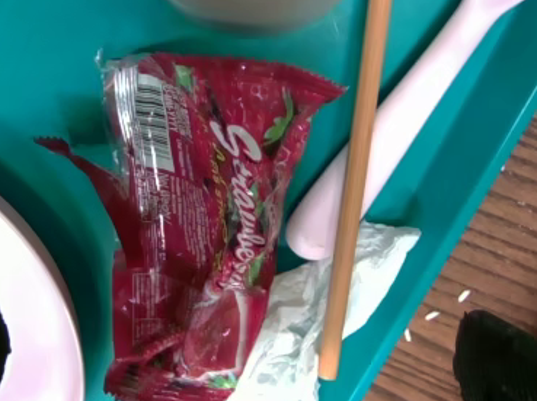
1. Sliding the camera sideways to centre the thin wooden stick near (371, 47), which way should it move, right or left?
Right
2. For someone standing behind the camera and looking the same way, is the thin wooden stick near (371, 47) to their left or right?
Right
